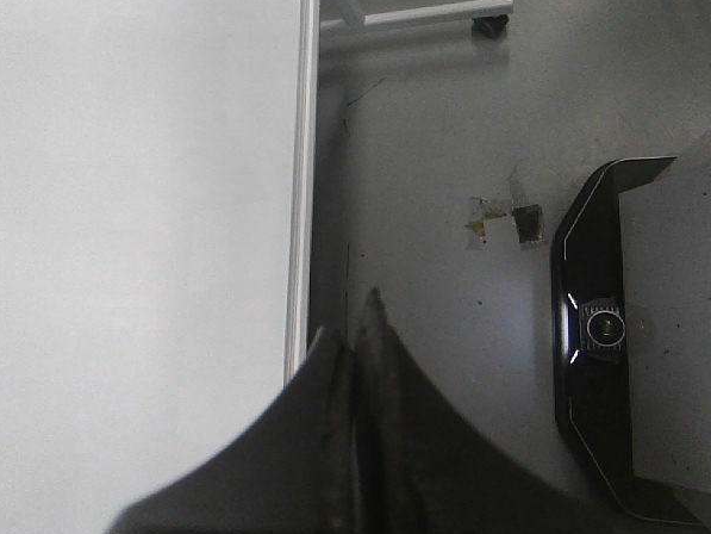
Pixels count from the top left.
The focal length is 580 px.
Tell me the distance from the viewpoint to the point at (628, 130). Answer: 99.0 centimetres
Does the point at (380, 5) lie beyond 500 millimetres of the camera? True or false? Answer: true
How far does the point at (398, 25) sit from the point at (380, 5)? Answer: 10.6 centimetres
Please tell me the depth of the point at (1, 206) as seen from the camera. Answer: 33.4 centimetres
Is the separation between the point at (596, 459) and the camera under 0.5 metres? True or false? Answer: false
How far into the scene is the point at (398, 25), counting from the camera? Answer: 109.6 centimetres
